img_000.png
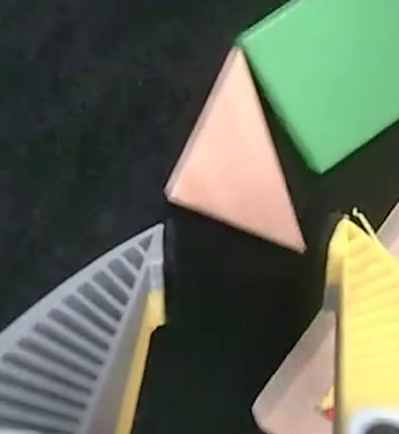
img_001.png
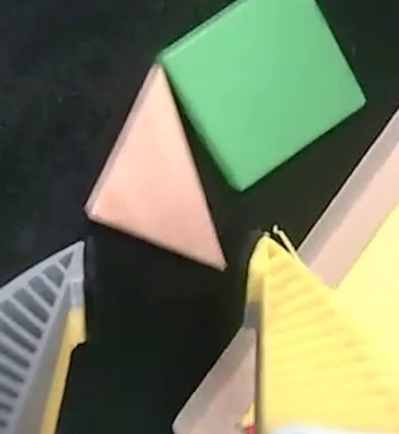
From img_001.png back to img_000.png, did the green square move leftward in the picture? no
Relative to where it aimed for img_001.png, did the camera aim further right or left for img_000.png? left
